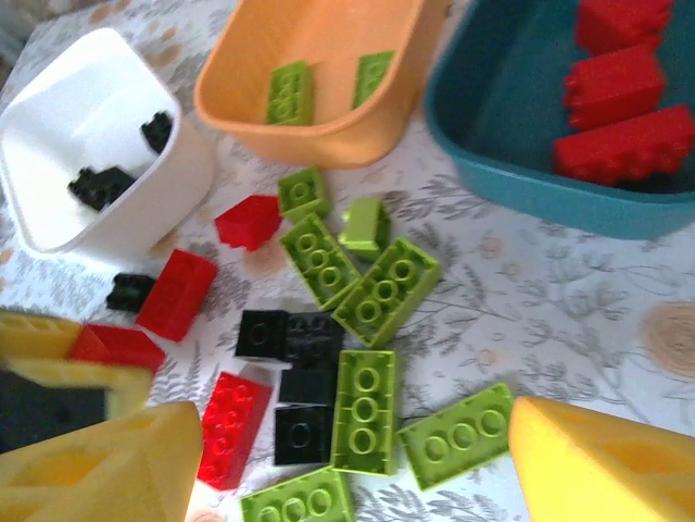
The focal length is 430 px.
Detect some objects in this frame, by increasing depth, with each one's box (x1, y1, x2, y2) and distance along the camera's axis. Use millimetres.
1. red toy brick: [68, 323, 165, 374], 204 mm
2. red toy brick: [554, 105, 695, 185], 218 mm
3. green toy brick: [397, 383, 514, 490], 219 mm
4. green toy brick: [331, 350, 400, 476], 229 mm
5. green toy brick: [240, 468, 355, 522], 232 mm
6. red toy brick: [564, 46, 667, 130], 233 mm
7. black toy brick: [274, 407, 333, 467], 237 mm
8. green toy brick: [332, 238, 442, 349], 254 mm
9. red toy brick: [198, 372, 271, 490], 260 mm
10. green toy brick: [339, 198, 391, 262], 260 mm
11. red toy brick: [576, 0, 673, 55], 261 mm
12. green toy brick: [280, 214, 359, 310], 272 mm
13. red toy brick: [215, 195, 281, 251], 293 mm
14. teal plastic container: [426, 0, 695, 239], 296 mm
15. red toy brick: [136, 249, 218, 341], 307 mm
16. green toy brick: [278, 166, 332, 224], 312 mm
17. green toy brick: [352, 51, 394, 109], 334 mm
18. green toy brick: [266, 61, 314, 126], 341 mm
19. orange plastic container: [194, 0, 450, 169], 363 mm
20. white plastic container: [0, 29, 215, 269], 461 mm

